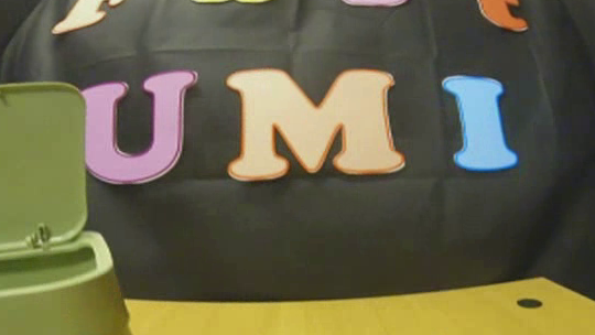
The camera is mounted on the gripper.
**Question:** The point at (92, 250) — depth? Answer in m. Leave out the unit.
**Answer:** 0.30

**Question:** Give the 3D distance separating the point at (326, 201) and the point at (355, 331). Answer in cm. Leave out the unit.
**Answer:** 30

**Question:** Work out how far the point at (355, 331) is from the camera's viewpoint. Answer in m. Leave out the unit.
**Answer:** 0.57

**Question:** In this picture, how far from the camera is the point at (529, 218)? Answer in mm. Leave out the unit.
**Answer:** 697

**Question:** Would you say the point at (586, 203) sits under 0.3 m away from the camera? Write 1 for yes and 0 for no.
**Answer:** 0

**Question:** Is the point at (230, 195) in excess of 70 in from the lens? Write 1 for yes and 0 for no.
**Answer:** 0

